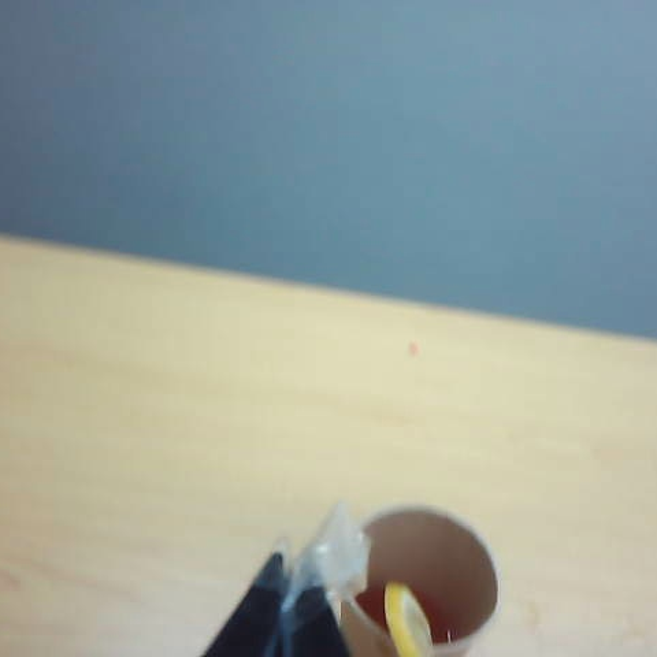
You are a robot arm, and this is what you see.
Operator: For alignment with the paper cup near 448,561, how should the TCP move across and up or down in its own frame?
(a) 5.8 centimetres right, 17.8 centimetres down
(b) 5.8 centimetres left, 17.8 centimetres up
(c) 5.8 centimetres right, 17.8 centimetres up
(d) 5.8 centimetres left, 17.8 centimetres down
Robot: a
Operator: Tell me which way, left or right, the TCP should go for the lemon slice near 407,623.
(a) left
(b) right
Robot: b
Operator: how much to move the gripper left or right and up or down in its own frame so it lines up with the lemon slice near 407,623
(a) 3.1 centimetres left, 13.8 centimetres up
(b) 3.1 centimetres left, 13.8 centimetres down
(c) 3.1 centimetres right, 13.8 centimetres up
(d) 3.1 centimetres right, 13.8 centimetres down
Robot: d
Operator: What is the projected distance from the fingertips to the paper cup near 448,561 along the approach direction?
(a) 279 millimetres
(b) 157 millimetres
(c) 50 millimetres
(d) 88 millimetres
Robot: b
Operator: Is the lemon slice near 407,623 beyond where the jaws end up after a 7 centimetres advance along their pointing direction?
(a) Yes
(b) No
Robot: a
